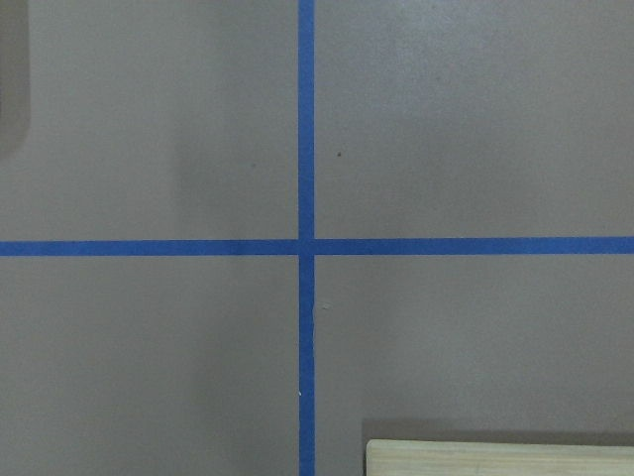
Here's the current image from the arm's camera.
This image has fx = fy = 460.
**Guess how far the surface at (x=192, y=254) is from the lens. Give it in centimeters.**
about 29.6 cm

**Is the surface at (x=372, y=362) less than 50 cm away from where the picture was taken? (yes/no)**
yes

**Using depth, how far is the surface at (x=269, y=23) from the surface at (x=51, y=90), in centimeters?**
about 15.4 cm

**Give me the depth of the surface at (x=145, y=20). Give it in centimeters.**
about 29.7 cm

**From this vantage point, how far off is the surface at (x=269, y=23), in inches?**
about 11.3 in

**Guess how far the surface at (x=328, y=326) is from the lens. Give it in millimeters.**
about 286 mm

